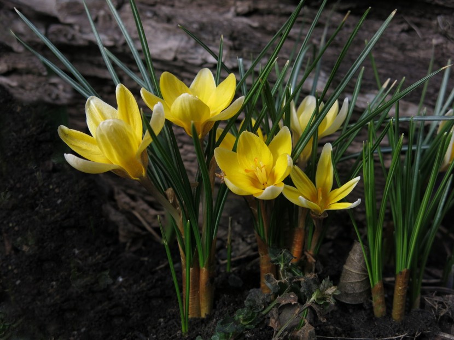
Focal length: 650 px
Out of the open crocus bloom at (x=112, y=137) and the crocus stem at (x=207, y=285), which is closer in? the open crocus bloom
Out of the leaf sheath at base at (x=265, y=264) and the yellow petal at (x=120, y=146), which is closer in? the yellow petal
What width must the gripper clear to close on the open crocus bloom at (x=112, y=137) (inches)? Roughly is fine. ~2 inches
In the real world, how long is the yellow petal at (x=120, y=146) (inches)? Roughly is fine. ~1 inch
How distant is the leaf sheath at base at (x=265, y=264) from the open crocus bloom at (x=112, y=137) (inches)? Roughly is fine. ~5 inches
